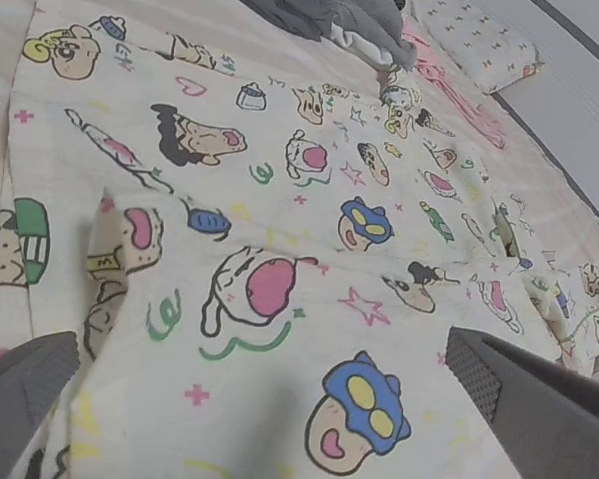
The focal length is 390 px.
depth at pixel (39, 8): 0.172m
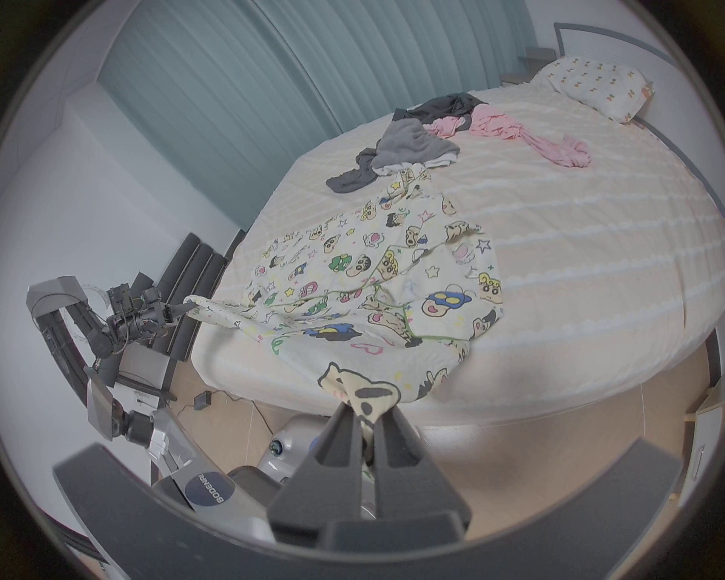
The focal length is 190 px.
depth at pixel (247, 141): 1.308m
